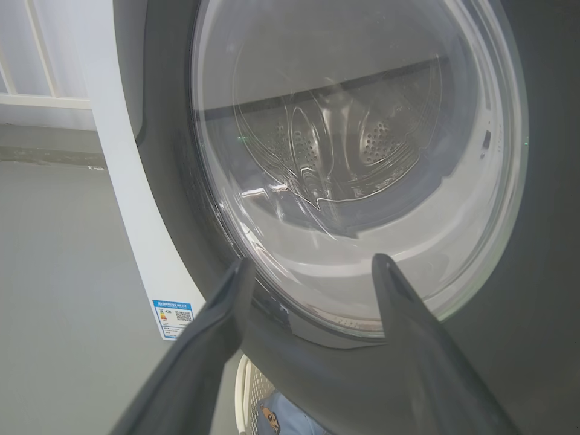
[request] From this vantage point, how far off is the spot at [276, 401]? Round it. Write numbers in words.
[reply] forty-two centimetres
[request] From this vantage point, how far off is the spot at [13, 218]? Round it. Write numbers in words.
[reply] ninety-two centimetres
[request] From this vantage point, how far off is the spot at [174, 305]? Round it. Write numbers in words.
[reply] fifty-two centimetres
[request] From this vantage point, how far off is the spot at [2, 103]? Round it. Write numbers in words.
[reply] one hundred fourteen centimetres
[request] From this vantage point, how far off is the spot at [32, 156]? Round it. Write numbers in words.
[reply] one hundred ten centimetres
[request] From this vantage point, how far off is the spot at [112, 55]? Round it. Write numbers in words.
[reply] thirty-one centimetres
[request] Looking at this photo, what's the depth of the spot at [172, 293]? Round it. Write numbers in words.
[reply] fifty-one centimetres
[request] Between the spot at [13, 218] and the spot at [174, 305], how far is it? Round it. Write numbers in words.
[reply] seventy-four centimetres
